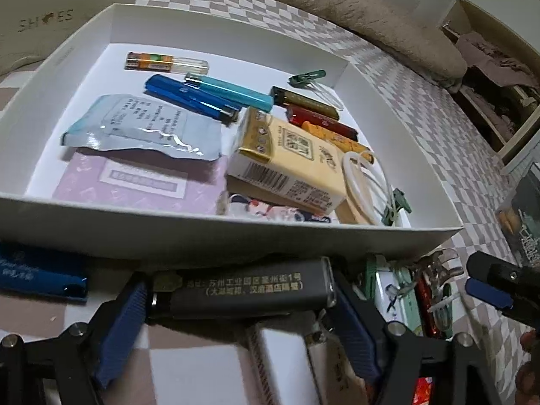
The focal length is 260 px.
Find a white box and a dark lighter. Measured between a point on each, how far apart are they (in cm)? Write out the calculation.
White box: at (194, 232), depth ~ 9.4 cm
Dark lighter: at (246, 292), depth ~ 9.9 cm
Gap across the image ~ 3.1 cm
Depth gap = 9.9 - 9.4 = 0.5 cm
Straight-line distance = sqrt(gap across the image**2 + depth gap**2) = sqrt(3.1**2 + 0.5**2) = 3.1 cm
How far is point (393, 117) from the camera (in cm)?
23.5
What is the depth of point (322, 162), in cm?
16.2
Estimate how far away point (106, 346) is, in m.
0.066
